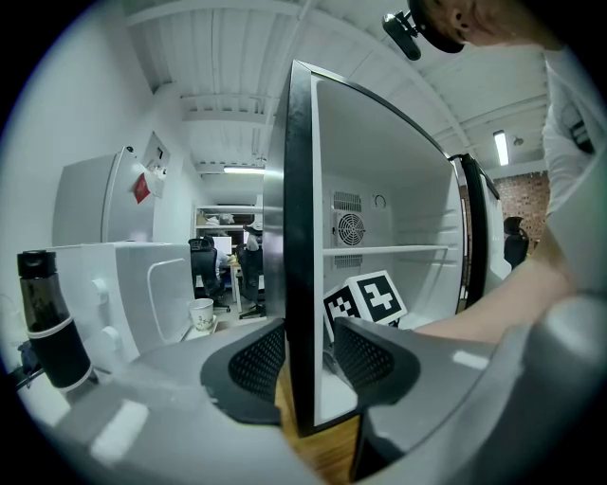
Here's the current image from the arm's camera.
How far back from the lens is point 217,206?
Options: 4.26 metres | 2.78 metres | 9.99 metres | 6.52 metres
2.78 metres
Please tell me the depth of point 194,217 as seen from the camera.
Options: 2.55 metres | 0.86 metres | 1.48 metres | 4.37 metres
2.55 metres
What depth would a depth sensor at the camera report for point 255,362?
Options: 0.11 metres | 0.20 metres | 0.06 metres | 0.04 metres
0.06 metres
